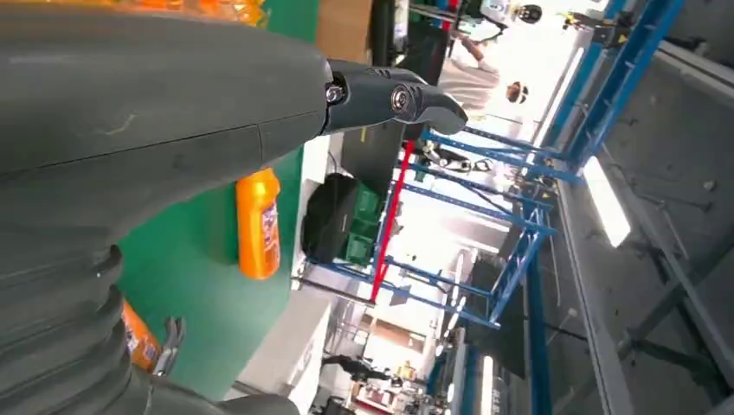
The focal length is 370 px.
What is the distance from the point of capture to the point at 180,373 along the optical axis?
0.700 meters

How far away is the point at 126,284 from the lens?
48.7 centimetres

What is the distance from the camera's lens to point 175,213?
1.781 feet
